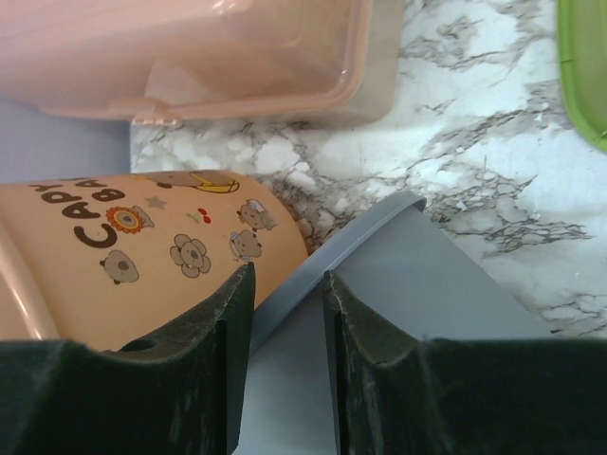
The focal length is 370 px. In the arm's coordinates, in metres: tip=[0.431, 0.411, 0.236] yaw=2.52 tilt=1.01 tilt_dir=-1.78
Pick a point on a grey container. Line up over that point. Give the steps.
Grey container: at (401, 265)
Spot straight below the gripper: (300, 277)
Gap right in the image ≈ 0.030 m
Gap up in the image ≈ 0.003 m
Image right, in the arm's axes = (cos(yaw), sin(yaw)) = (cos(2.52), sin(2.52)) = (-0.813, 0.582)
Image up, in the arm's axes = (-sin(yaw), cos(yaw)) = (-0.582, -0.813)
Move = gap right × image right + gap up × image up = 0.030 × (-0.813, 0.582) + 0.003 × (-0.582, -0.813) = (-0.026, 0.015) m
New position = tip + move = (0.431, 0.411) + (-0.026, 0.015) = (0.405, 0.426) m
Length of the move = √((-0.026)² + 0.015²) = 0.030 m
Already lined up (within 0.02 m)? 0.030 ≥ 0.02, so no
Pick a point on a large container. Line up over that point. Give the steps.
Large container: at (167, 62)
Spot straight below the gripper: (300, 277)
Gap right in the image ≈ -0.111 m
Gap up in the image ≈ 0.127 m
Image right, in the arm's axes = (cos(yaw), sin(yaw)) = (cos(2.52), sin(2.52)) = (-0.813, 0.582)
Image up, in the arm's axes = (-sin(yaw), cos(yaw)) = (-0.582, -0.813)
Move = gap right × image right + gap up × image up = -0.111 × (-0.813, 0.582) + 0.127 × (-0.582, -0.813) = (0.016, -0.168) m
New position = tip + move = (0.431, 0.411) + (0.016, -0.168) = (0.447, 0.243) m
Length of the move = √(0.016² + (-0.168)²) = 0.169 m
Already lined up (within 0.02 m)? 0.169 ≥ 0.02, so no
